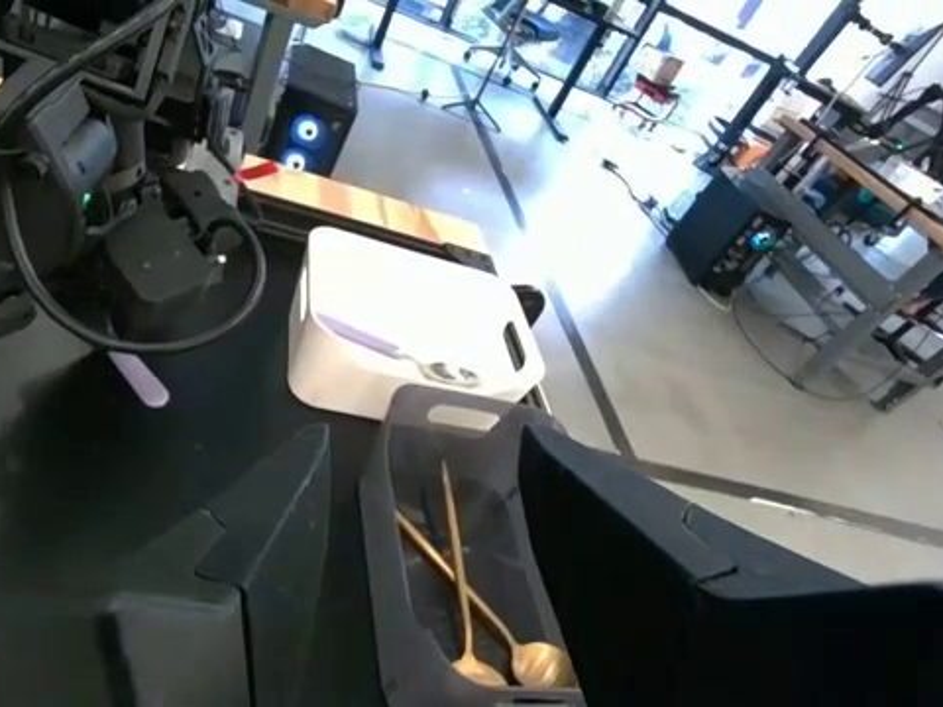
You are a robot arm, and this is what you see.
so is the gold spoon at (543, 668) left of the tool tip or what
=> no
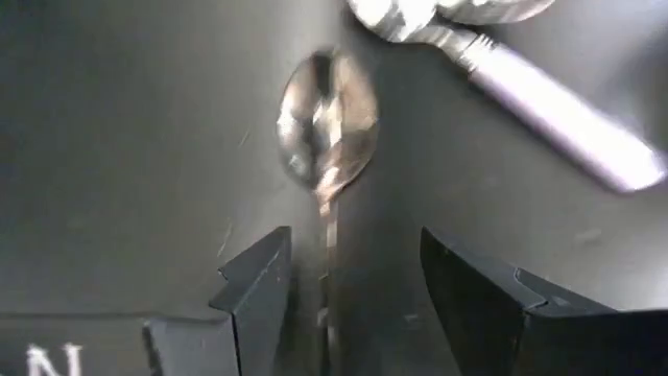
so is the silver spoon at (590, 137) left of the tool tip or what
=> no
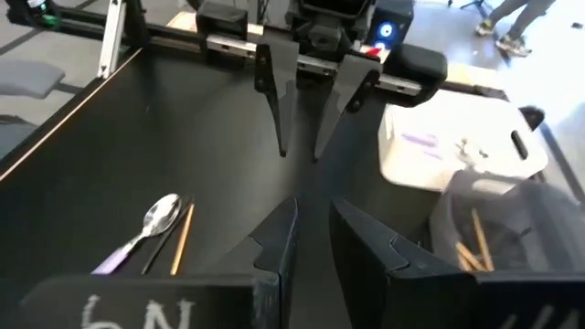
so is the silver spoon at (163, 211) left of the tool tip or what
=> yes
